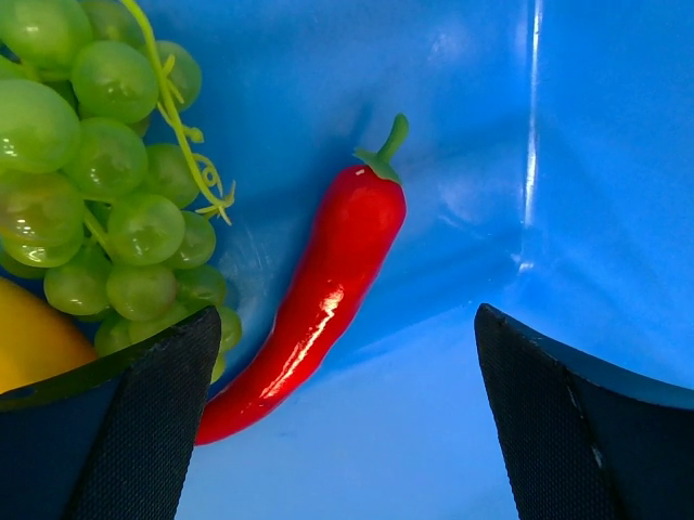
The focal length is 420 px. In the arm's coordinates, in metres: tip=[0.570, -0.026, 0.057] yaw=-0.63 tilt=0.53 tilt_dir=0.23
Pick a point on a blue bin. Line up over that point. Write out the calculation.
Blue bin: at (543, 163)
Going straight down, the gripper lands at: (331, 293)
Gap right in the picture ≈ 0.110 m
Gap up in the picture ≈ 0.034 m
Picture right, in the arm's axes = (cos(yaw), sin(yaw)) = (cos(-0.63), sin(-0.63)) = (0.808, -0.589)
Picture up, in the arm's axes = (-sin(yaw), cos(yaw)) = (0.589, 0.808)
Move = gap right × picture right + gap up × picture up = 0.110 × (0.808, -0.589) + 0.034 × (0.589, 0.808) = (0.109, -0.037) m
Target = tip + move = (0.570, -0.026) + (0.109, -0.037) = (0.679, -0.063) m
Length of the move = √(0.109² + (-0.037)²) = 0.115 m
Lined up already (within 0.02 m)? 0.115 ≥ 0.02, so no
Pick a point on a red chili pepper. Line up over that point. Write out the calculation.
Red chili pepper: at (360, 217)
Going straight down, the gripper lands at: (331, 293)
Gap right in the picture ≈ 0.012 m
Gap up in the picture ≈ 0.029 m
Picture right, in the arm's axes = (cos(yaw), sin(yaw)) = (cos(-0.63), sin(-0.63)) = (0.808, -0.589)
Picture up, in the arm's axes = (-sin(yaw), cos(yaw)) = (0.589, 0.808)
Move = gap right × picture right + gap up × picture up = 0.012 × (0.808, -0.589) + 0.029 × (0.589, 0.808) = (0.027, 0.016) m
Target = tip + move = (0.570, -0.026) + (0.027, 0.016) = (0.597, -0.010) m
Length of the move = √(0.027² + 0.016²) = 0.031 m
Lined up already (within 0.02 m)? 0.031 ≥ 0.02, so no
